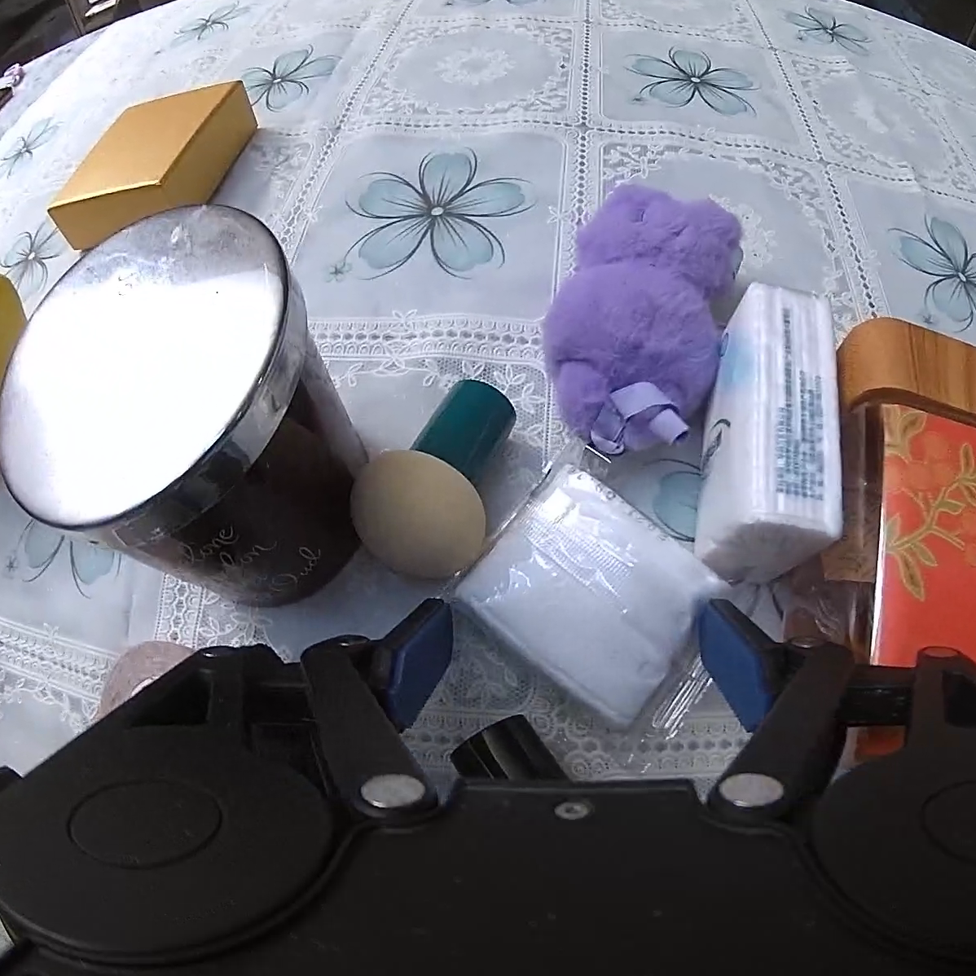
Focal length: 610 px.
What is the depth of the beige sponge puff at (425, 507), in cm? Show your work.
True span: about 3.3 cm
Opposite edges: (376, 557), (460, 473)
Apparent span = sqrt((460 - 376)^2 + (557 - 473)^2) = 119 px
Depth = focal length * true span / apparent span = 610 * 3.3 / 119 = 16.9 cm
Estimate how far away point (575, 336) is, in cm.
17.7
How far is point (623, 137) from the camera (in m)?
0.266
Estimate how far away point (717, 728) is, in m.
0.166
